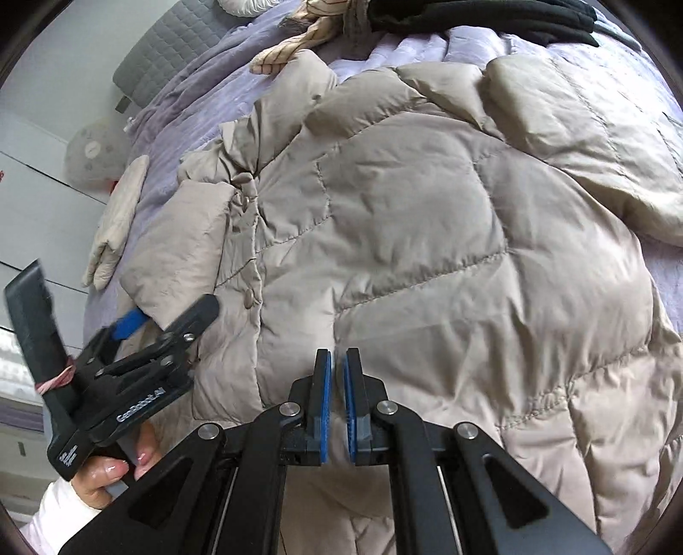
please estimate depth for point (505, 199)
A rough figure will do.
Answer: The depth is 11 cm.
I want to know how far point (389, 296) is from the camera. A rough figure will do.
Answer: Somewhere near 12 cm.
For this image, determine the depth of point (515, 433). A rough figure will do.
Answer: Roughly 8 cm.
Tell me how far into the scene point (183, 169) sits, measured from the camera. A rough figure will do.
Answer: 22 cm from the camera.
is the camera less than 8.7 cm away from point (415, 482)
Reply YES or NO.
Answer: YES.
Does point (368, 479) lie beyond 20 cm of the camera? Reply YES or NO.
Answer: NO.
